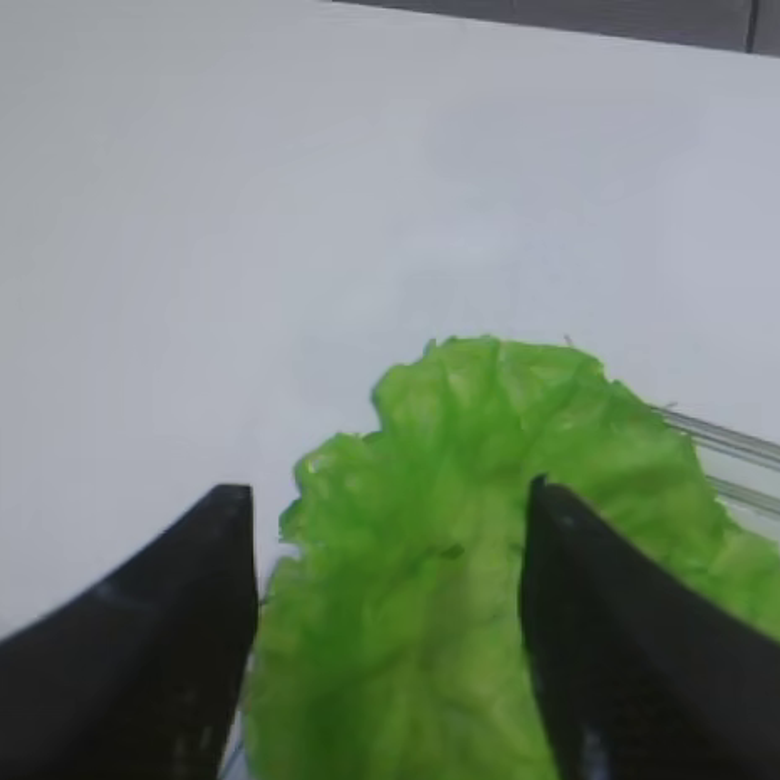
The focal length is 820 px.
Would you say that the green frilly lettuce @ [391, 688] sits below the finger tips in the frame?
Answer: Yes
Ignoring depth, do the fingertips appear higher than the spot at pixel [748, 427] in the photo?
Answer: No
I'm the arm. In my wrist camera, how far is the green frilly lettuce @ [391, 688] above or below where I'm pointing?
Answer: Down by 4.1 cm
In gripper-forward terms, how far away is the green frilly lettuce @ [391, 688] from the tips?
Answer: 1.5 cm
